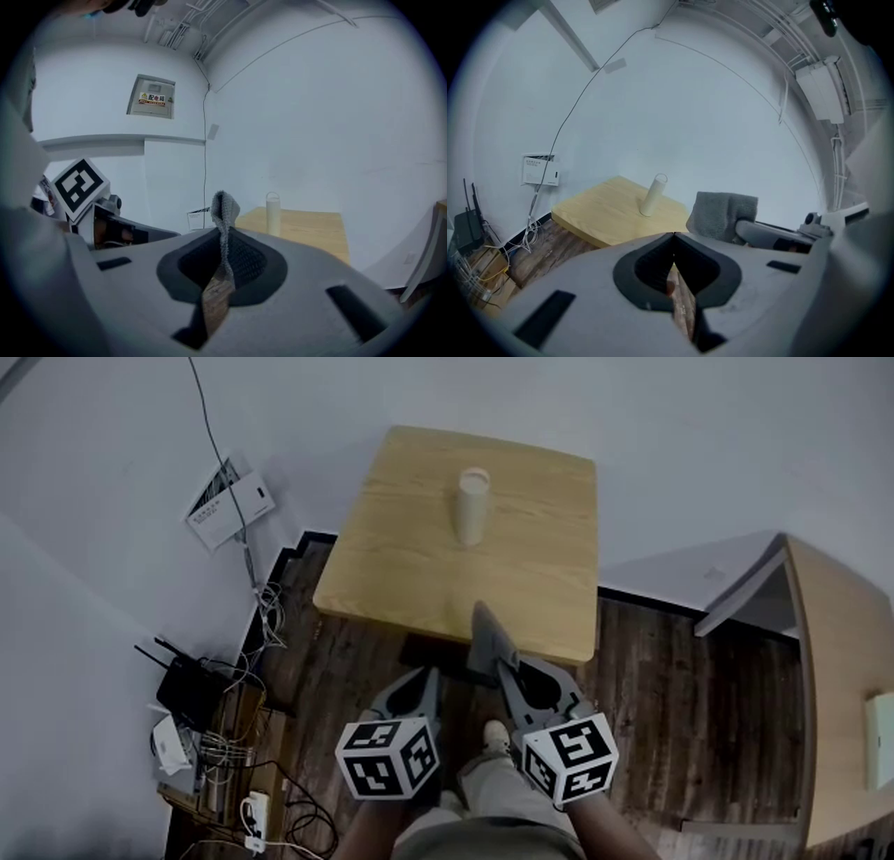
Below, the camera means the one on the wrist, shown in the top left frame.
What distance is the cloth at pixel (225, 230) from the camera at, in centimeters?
Around 9.5 centimeters.

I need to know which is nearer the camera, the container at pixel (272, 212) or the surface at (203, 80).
The container at pixel (272, 212).

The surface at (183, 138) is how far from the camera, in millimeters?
Around 1029 millimeters.

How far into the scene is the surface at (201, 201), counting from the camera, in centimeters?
Around 116.1 centimeters.

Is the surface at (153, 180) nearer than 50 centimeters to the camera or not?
No.

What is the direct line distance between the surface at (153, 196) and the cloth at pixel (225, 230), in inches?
Around 39.6 inches.

